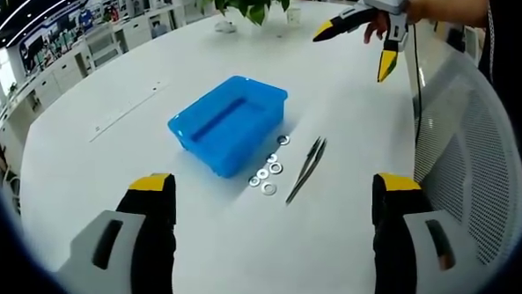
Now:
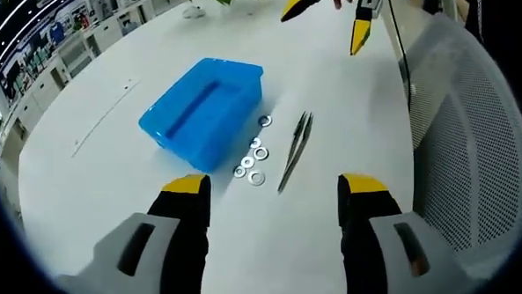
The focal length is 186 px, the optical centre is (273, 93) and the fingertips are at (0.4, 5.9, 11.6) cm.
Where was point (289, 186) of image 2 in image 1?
[297, 199]
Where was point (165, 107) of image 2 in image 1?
[194, 115]
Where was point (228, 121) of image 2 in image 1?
[251, 136]
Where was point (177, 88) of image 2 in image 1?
[207, 99]
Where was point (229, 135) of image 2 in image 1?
[249, 148]
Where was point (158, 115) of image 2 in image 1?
[186, 120]
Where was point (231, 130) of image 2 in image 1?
[252, 144]
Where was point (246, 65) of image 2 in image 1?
[272, 88]
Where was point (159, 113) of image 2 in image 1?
[188, 119]
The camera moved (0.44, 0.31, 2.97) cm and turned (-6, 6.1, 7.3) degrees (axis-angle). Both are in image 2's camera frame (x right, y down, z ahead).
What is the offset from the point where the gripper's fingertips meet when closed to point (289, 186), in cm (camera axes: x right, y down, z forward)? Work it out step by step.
In image 1: (297, 199)
Lens distortion: too large to triangulate
Depth by eye ≈ 18.9 cm
Right of the camera ≈ 1.8 cm
Down from the camera ≈ 10.3 cm
From the fingertips = (right, down, depth) - fingertips = (1.8, 10.3, 18.9) - (0.4, 5.9, 11.6) = (1.4, 4.4, 7.3) cm
Between the fingers? no
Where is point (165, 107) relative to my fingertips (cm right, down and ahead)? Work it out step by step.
In image 1: (194, 115)
Lens distortion: too large to triangulate
Depth by eye ≈ 24.5 cm
Right of the camera ≈ -16.1 cm
Down from the camera ≈ 2.2 cm
From the fingertips = (right, down, depth) - fingertips = (-16.1, 2.2, 24.5) - (0.4, 5.9, 11.6) = (-16.5, -3.7, 12.9) cm
Between the fingers? no
